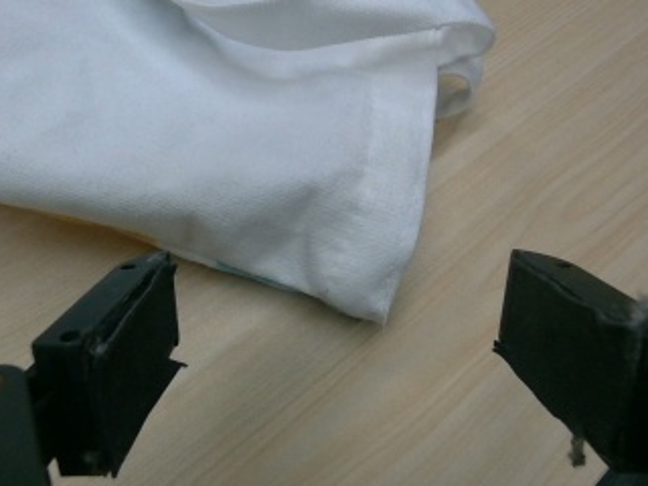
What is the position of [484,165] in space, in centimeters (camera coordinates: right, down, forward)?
(7.0, -3.4, 19.4)

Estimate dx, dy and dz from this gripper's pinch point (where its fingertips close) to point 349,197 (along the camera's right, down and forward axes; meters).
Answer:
(0.003, -0.022, 0.030)

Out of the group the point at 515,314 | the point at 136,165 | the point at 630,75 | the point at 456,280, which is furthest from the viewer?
the point at 630,75

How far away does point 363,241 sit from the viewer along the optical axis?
14.4cm

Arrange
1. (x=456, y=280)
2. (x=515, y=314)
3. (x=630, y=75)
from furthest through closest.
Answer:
(x=630, y=75)
(x=456, y=280)
(x=515, y=314)

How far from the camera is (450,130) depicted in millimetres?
199

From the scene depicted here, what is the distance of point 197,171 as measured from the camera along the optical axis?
13.8 cm

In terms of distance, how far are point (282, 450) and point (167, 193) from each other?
88 mm

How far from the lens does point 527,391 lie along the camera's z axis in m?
0.155

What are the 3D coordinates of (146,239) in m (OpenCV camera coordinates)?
(-0.062, -0.001, 0.150)

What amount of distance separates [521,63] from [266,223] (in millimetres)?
167

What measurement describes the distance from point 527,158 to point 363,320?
0.110 m

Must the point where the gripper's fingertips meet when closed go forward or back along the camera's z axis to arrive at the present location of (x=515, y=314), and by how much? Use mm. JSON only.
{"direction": "back", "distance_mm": 23}

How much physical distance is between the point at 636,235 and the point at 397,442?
0.452ft

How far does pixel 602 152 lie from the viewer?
0.683 feet

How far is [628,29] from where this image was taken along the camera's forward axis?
250 mm

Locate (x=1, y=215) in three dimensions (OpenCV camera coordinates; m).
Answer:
(-0.115, -0.010, 0.151)

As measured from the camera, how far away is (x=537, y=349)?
3.34 inches

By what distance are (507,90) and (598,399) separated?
0.593 ft

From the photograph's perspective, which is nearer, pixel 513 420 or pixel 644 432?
pixel 644 432

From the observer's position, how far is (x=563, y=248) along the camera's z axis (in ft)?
0.601

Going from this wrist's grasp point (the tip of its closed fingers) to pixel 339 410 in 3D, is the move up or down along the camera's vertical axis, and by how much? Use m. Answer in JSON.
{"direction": "down", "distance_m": 0.047}

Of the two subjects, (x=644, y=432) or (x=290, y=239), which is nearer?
(x=644, y=432)

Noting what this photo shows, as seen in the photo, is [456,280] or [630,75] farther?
[630,75]

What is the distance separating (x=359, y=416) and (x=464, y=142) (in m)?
0.125

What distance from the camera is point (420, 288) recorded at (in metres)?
0.165

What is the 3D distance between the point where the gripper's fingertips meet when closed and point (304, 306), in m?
0.045
